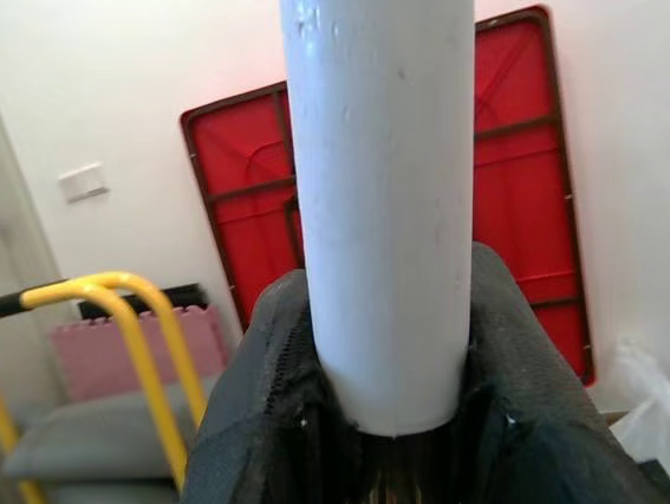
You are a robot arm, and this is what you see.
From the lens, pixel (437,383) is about 6 cm away.
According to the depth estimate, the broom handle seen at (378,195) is 6 cm from the camera.
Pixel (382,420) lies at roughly 6 cm from the camera.
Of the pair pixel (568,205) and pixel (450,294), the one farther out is pixel (568,205).
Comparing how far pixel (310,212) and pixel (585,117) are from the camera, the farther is pixel (585,117).
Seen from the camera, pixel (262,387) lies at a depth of 6 cm.
